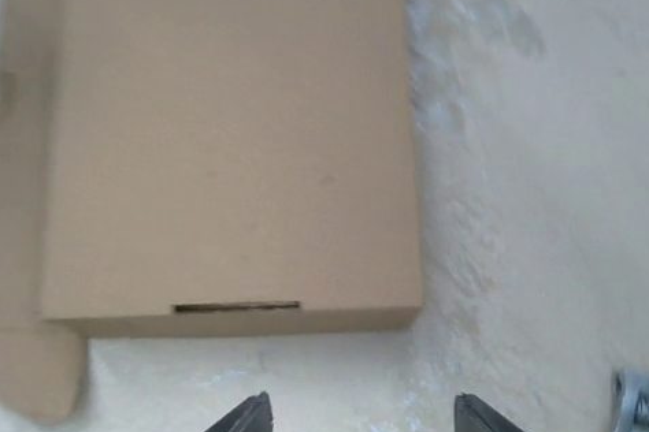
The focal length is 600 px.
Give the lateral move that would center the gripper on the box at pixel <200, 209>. Close to 8.1 cm left.
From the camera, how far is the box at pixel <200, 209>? About 28.9 cm.
